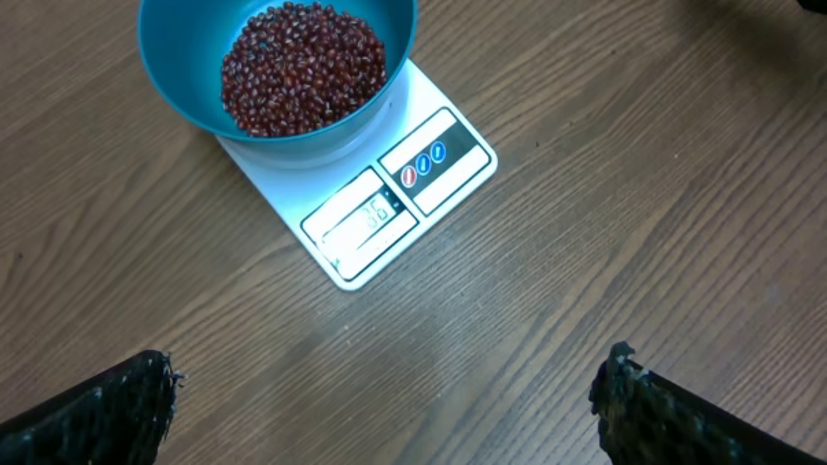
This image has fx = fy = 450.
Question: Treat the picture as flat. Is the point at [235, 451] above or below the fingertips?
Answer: The point at [235, 451] appears below the fingertips in the picture.

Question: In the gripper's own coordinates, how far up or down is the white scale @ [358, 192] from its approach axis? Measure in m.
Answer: Go 0.053 metres down.

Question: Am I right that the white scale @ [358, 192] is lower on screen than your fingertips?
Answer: No.

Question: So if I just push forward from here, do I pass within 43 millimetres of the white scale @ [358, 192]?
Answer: no

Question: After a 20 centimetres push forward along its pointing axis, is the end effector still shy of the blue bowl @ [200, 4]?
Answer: yes

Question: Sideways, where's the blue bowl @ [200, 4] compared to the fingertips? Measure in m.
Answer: It comes to 0.131 metres left.

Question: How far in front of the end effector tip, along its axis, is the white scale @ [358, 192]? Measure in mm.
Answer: 230 millimetres forward.

